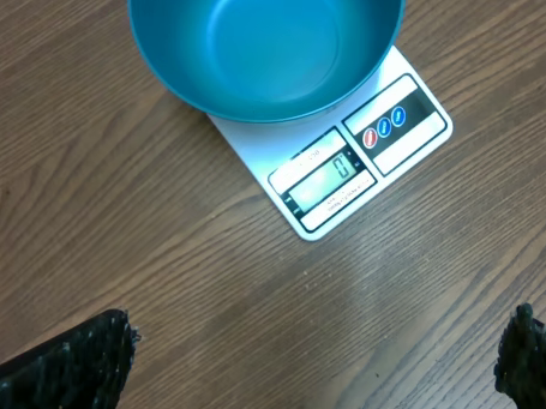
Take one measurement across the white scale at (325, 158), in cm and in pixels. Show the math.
True size ≈ 15.1 cm
Edge pixels: (259, 181), (411, 66)
Apparent size = √((411 − 259)² + (181 − 66)²) = 191 px
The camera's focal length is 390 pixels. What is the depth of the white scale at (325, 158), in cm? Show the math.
Distance = focal length × true size ÷ apparent size = 390 × 15.1 ÷ 191 = 30.8 cm
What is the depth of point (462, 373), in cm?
30.2
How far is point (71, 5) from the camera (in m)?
0.343
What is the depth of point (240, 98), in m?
0.290
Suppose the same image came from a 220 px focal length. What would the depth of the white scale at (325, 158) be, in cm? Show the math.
Distance = focal length × true size ÷ apparent size = 220 × 15.1 ÷ 191 = 17.4 cm
